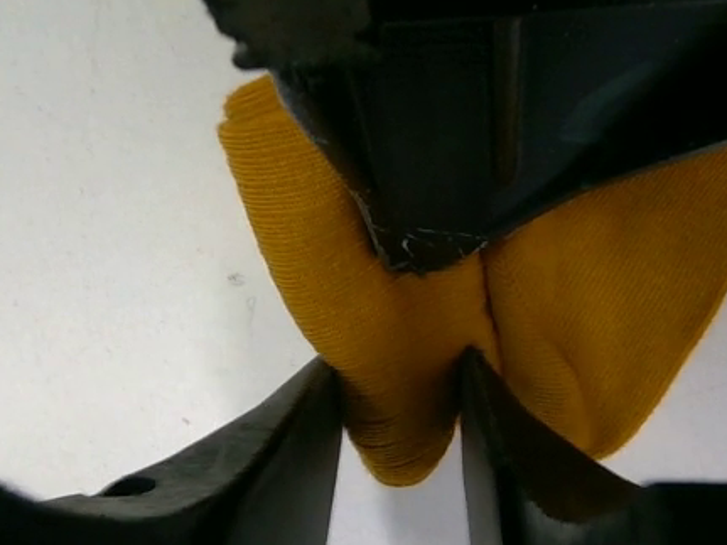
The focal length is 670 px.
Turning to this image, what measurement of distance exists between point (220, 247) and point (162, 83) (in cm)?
3.8

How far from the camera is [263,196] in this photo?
0.12 meters

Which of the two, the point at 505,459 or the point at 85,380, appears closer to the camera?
the point at 505,459

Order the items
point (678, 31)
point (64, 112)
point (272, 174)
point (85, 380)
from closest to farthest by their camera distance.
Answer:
1. point (678, 31)
2. point (272, 174)
3. point (64, 112)
4. point (85, 380)

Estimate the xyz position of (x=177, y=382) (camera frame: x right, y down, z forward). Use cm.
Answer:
(-4.7, 2.8, 17.5)

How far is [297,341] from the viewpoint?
0.16 metres

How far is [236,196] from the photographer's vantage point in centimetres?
15.2

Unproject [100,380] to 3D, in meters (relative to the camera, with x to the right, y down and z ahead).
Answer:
(-0.068, 0.028, 0.179)

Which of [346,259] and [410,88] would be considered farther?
[346,259]

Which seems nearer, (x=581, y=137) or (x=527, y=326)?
(x=581, y=137)

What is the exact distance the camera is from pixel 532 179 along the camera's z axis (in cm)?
9.7

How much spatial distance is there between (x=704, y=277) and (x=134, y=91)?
123 mm

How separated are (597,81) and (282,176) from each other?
5.8cm

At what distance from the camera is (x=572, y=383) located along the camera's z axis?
0.436 ft

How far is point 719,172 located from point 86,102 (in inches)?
5.16

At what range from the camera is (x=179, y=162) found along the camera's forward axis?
151mm

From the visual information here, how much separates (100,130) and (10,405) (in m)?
0.09

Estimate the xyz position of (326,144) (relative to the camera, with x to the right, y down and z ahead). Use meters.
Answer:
(-0.004, -0.016, 0.083)

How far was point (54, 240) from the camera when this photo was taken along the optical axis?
16.4 cm

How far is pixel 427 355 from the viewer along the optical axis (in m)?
0.14

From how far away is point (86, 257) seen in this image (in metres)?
0.17

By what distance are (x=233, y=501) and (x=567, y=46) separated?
2.37 inches

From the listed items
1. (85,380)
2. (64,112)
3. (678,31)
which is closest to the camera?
(678,31)
